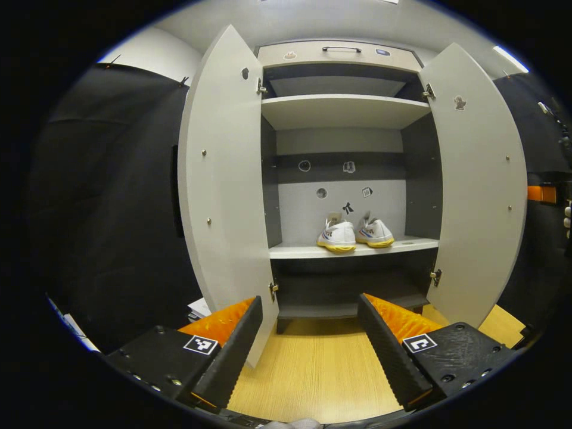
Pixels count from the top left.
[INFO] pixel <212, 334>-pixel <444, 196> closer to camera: pixel <212, 334>
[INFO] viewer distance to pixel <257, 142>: 394 millimeters
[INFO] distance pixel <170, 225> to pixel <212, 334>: 878 millimeters
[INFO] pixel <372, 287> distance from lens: 521 millimeters
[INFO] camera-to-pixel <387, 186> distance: 634 millimeters
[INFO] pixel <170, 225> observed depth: 794 millimeters
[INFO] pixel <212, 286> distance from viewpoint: 215 millimeters
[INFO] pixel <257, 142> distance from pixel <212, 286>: 336 millimeters
